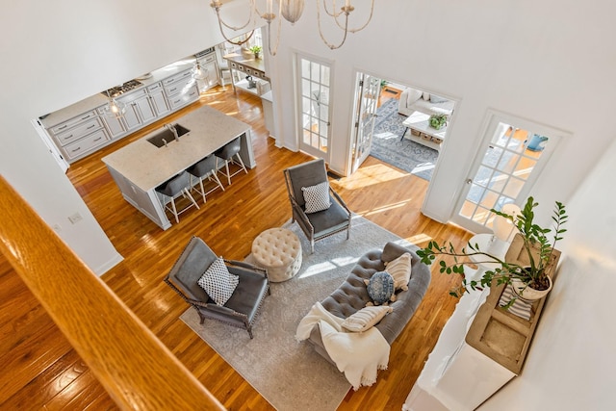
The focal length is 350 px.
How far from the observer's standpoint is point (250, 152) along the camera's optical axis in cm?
621

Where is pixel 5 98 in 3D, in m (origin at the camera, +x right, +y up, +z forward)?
(-2.72, 0.96, 3.16)

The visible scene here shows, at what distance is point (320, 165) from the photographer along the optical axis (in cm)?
498

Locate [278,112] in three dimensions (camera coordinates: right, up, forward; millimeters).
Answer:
(-539, 1716, 6461)

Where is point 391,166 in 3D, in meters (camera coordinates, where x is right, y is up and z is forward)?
(1.51, 0.71, 6.36)

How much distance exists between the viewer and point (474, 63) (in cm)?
384

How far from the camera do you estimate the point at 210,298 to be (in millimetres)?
3998

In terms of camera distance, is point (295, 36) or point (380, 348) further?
point (295, 36)

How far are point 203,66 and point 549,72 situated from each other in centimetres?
709

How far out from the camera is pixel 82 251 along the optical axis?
4480 millimetres

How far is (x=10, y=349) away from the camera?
4.33 ft

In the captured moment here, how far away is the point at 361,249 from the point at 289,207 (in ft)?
4.56

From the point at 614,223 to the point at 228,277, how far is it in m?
3.42

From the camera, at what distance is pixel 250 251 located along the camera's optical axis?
16.5 ft

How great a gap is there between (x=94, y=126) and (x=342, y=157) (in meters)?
4.77

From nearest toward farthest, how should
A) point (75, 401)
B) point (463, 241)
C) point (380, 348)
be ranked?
point (75, 401) < point (380, 348) < point (463, 241)

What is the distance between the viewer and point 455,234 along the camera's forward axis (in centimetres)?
518

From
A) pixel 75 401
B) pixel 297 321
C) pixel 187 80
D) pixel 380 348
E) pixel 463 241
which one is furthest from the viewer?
pixel 187 80

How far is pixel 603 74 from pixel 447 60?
1.44 m

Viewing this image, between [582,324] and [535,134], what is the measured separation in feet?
9.93

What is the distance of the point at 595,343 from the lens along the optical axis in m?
1.25

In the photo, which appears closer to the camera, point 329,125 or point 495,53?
point 495,53

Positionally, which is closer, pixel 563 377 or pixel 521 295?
pixel 563 377
